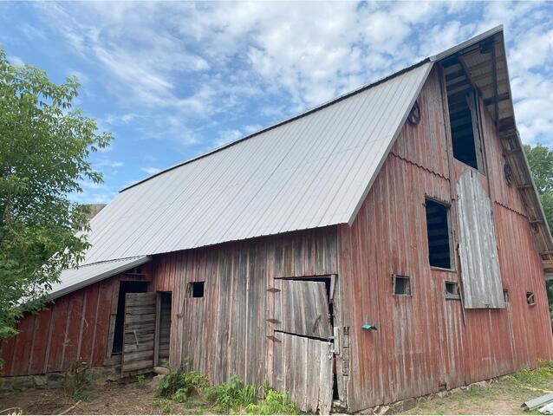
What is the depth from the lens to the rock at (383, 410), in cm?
775.0
